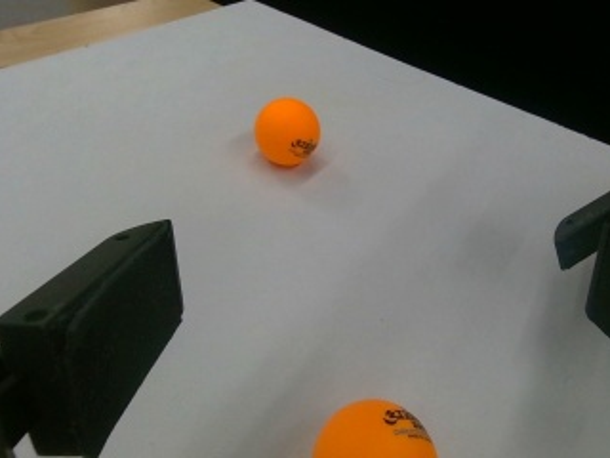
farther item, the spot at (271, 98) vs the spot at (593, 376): The spot at (271, 98).
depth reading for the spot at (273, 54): 14.5 inches.
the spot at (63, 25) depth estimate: 16.1 inches.
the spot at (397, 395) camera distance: 6.6 inches.
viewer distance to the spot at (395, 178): 10.5 inches.
